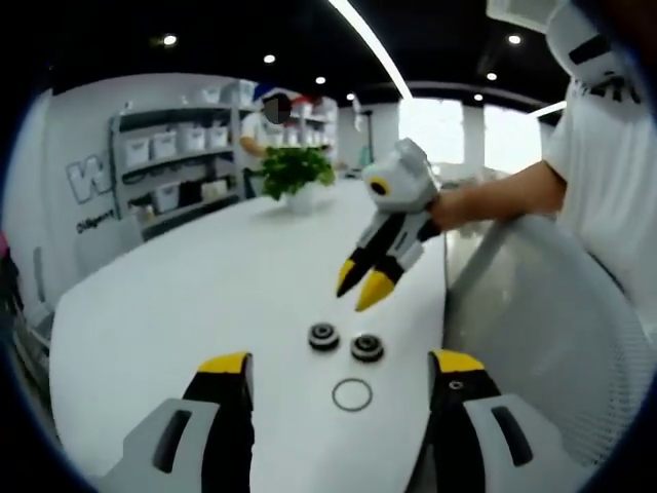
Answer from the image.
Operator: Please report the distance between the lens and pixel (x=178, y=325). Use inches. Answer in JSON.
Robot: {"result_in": 12.0}
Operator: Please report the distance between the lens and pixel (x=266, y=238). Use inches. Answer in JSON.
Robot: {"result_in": 26.2}
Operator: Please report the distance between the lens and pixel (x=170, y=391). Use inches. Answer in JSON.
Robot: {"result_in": 7.2}
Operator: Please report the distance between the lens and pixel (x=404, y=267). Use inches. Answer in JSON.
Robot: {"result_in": 8.9}
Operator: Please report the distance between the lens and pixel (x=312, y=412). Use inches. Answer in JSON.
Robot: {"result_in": 7.4}
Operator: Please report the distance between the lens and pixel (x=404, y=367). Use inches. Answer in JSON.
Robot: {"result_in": 9.3}
